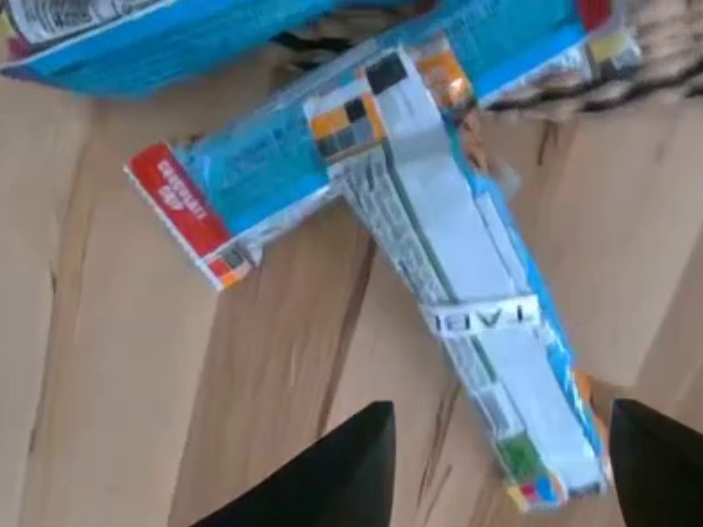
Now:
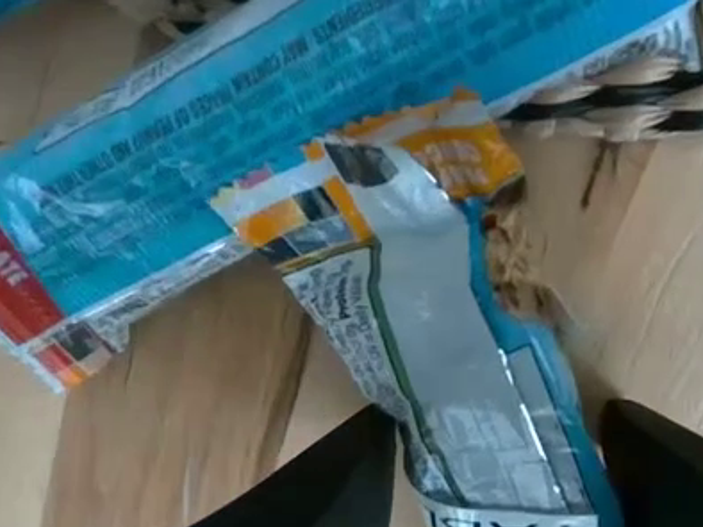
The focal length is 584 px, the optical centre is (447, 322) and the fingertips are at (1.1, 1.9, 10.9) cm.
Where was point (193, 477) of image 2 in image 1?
[297, 355]
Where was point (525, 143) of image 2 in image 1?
[500, 126]
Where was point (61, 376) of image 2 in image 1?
[222, 279]
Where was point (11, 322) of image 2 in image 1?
[198, 242]
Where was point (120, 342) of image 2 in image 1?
[258, 257]
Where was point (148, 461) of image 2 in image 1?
[269, 343]
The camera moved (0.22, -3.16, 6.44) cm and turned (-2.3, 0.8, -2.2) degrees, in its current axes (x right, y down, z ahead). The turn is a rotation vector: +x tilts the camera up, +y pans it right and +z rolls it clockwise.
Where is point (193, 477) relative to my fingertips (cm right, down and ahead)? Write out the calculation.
Same point in image 1: (297, 355)
Lens distortion: small
With the camera's turn undone = (297, 355) rotated by (2.3, -0.8, 2.2) degrees = (288, 326)
Shift in y = 326 - 477 = -151 px
Pixels from centre = 326 - 322 = 4 px
Depth = (focal length × move down - pixels from centre × move ahead) / shift = (584 × (-3.16) - 4 × 6.44) / (-151) = (-1845.44 - 25.76) / (-151) = -1871.2 / (-151) = 12.4 cm
Right of the camera = (x - centre x) × depth / focal length = (193 - 447) × 12.4 / 584 = -5.4 cm
Down from the camera = (y - centre y) × depth / focal length = (477 - 322) × 12.4 / 584 = 3.3 cm
From the fingertips = (right, down, depth) - fingertips = (-5.4, 3.3, 12.4) - (1.1, 1.9, 10.9) = (-6.5, 1.4, 1.5) cm
Would closing now pinch that exact spot? no
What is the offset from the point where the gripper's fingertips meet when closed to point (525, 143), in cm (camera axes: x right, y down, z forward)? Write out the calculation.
Same point in image 1: (500, 126)
Lens distortion: small
With the camera's turn undone = (500, 126) rotated by (2.3, -0.8, 2.2) degrees = (501, 102)
Shift in y = 102 - 143 = -41 px
Pixels from centre = 102 - 322 = -220 px
Depth = (focal length × move down - pixels from centre × move ahead) / shift = (584 × (-3.16) - (-220) × 6.44) / (-41) = (-1845.44 - (-1416.8)) / (-41) = -428.64 / (-41) = 10.5 cm
Right of the camera = (x - centre x) × depth / focal length = (525 - 447) × 10.5 / 584 = 1.4 cm
Down from the camera = (y - centre y) × depth / focal length = (143 - 322) × 10.5 / 584 = -3.2 cm
From the fingertips = (right, down, depth) - fingertips = (1.4, -3.2, 10.5) - (1.1, 1.9, 10.9) = (0.3, -5.1, -0.4) cm
Would closing now pinch that exact spot? no
